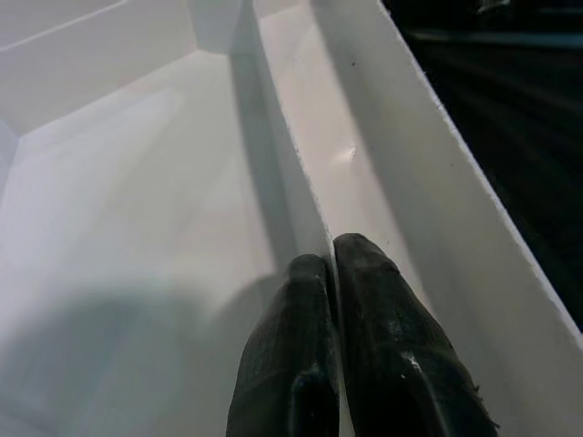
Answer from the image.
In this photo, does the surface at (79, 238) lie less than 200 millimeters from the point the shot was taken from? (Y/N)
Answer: Y
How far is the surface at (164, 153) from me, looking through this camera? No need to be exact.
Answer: roughly 171 millimeters
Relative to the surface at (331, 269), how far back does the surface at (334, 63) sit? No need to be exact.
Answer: roughly 88 millimeters
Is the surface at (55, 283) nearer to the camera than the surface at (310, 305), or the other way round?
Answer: the surface at (310, 305)
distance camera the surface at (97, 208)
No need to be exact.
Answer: roughly 160 millimeters
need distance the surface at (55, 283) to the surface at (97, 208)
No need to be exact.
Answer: roughly 35 millimeters
